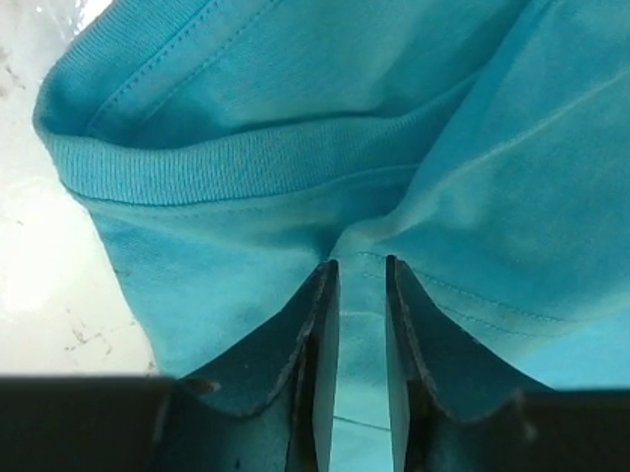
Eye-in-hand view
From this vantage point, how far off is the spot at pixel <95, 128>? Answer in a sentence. The distance from the camera to the spot at pixel <95, 128> is 13.5 cm.
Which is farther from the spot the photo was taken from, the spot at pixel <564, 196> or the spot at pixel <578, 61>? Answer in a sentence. In this photo, of the spot at pixel <564, 196> and the spot at pixel <578, 61>, the more distant one is the spot at pixel <564, 196>.
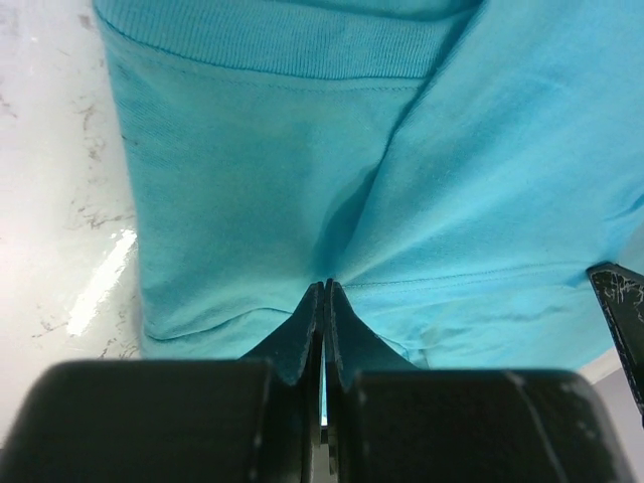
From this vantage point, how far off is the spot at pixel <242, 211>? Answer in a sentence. The distance from the camera to the spot at pixel <242, 211> is 13.2 cm.
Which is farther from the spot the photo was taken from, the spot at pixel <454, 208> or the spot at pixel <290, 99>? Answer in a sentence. In this photo, of the spot at pixel <454, 208> and the spot at pixel <290, 99>, the more distant one is the spot at pixel <454, 208>.
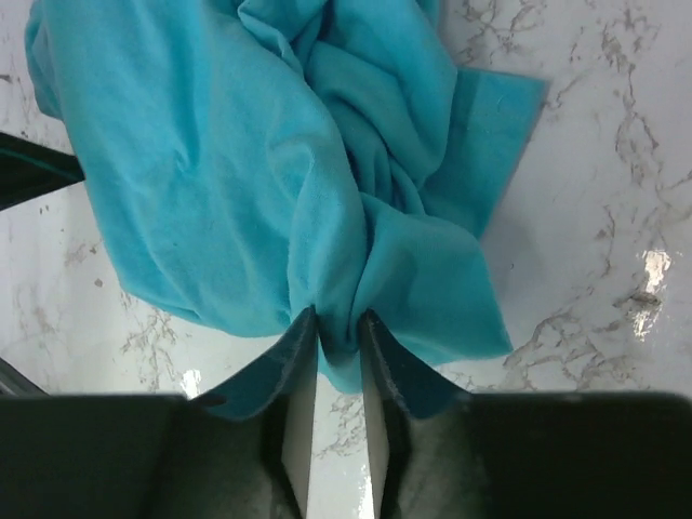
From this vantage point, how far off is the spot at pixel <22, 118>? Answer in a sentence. The distance from the camera to the spot at pixel <22, 118> is 34.6 cm.
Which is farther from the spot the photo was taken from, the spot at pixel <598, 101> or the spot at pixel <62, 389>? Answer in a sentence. In this photo, of the spot at pixel <598, 101> and the spot at pixel <62, 389>, the more distant one is the spot at pixel <62, 389>.
